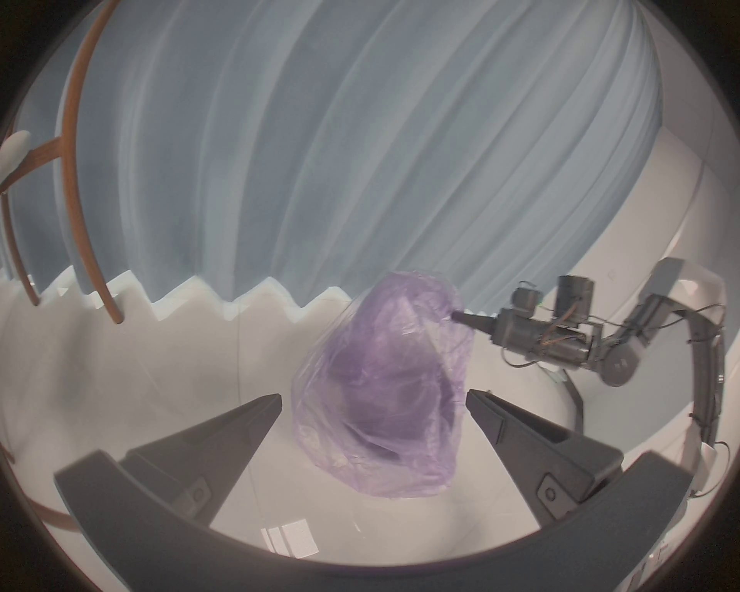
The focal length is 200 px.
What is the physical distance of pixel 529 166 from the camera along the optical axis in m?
0.398

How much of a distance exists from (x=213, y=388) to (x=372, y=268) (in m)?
0.487

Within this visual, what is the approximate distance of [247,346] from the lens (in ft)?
1.345

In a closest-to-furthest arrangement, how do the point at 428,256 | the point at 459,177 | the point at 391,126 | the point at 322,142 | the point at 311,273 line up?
the point at 391,126
the point at 322,142
the point at 459,177
the point at 311,273
the point at 428,256

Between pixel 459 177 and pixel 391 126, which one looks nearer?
pixel 391 126

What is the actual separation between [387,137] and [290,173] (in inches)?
7.63

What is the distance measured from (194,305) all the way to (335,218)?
0.408 meters

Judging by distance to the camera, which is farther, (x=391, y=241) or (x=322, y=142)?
(x=391, y=241)

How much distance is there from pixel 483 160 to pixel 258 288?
0.689 m

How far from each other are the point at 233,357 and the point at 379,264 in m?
0.437

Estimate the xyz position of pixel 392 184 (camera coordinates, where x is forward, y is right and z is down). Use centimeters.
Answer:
(44.4, 5.5, -27.2)

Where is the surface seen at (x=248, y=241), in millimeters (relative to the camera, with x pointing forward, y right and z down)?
(358, -247, -113)

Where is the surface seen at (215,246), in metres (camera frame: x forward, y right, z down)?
(0.344, -0.321, -0.105)

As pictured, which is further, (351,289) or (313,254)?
(351,289)

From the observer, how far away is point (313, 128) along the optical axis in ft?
0.956

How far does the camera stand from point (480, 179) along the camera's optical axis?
0.443 meters

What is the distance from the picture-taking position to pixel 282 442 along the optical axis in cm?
31.1

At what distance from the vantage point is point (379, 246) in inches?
21.13

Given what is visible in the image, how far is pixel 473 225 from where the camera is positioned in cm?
54.3

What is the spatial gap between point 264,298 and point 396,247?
1.293 feet

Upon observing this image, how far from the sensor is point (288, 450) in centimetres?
30.7

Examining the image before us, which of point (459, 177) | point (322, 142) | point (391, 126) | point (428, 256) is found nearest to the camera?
point (391, 126)

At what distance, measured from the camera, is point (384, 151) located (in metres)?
0.291
